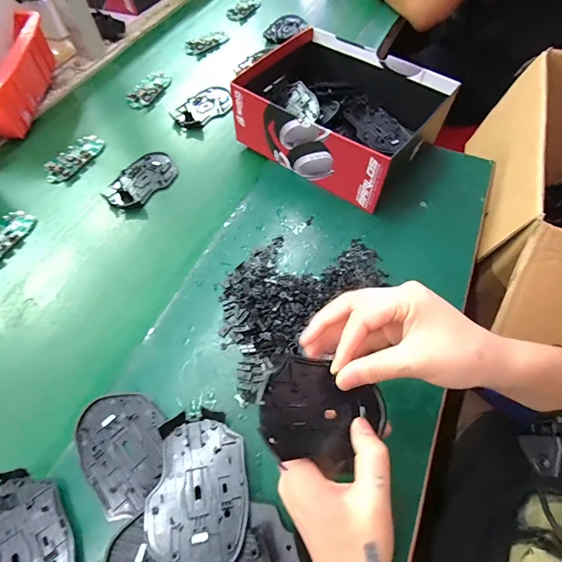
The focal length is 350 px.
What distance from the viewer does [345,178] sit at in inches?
17.36

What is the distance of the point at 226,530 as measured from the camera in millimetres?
262

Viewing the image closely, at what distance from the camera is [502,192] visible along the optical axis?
45.4 cm

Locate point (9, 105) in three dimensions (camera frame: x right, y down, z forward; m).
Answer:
(-0.392, -0.254, 0.505)

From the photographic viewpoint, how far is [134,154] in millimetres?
525

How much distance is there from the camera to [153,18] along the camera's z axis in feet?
2.440

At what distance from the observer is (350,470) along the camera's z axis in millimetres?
239

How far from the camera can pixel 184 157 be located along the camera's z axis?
0.530m

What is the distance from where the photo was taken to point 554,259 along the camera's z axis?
1.158ft

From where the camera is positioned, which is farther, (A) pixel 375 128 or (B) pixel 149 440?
(A) pixel 375 128

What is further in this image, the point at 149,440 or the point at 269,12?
the point at 269,12

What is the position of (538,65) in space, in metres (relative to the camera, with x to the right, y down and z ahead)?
(0.385, -0.323, 0.523)

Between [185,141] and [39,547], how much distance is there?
0.513 meters

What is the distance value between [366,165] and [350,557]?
364 mm

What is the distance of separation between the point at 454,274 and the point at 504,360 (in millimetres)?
186

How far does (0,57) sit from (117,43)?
0.239 metres

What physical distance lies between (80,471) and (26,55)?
0.607 meters

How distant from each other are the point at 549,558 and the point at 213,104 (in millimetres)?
679

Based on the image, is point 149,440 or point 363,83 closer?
point 149,440

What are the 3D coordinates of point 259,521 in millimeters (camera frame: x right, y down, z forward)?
(-16, 186, 270)

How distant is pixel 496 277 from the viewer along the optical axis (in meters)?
0.448

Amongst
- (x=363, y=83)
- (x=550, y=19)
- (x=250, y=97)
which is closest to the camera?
(x=250, y=97)

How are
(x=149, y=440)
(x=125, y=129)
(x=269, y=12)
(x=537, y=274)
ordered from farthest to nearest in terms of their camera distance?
(x=269, y=12) > (x=125, y=129) > (x=537, y=274) > (x=149, y=440)
